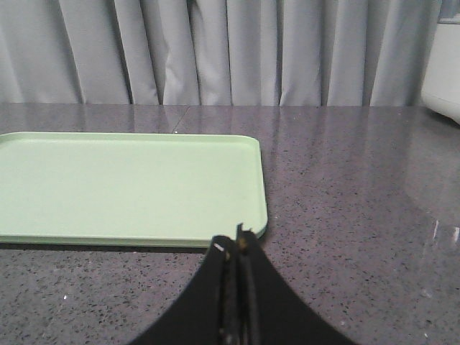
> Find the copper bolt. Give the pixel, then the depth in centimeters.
I don't see any copper bolt in this image.
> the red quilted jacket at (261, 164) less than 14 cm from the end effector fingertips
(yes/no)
I can't answer that: there isn't a red quilted jacket in the photo.
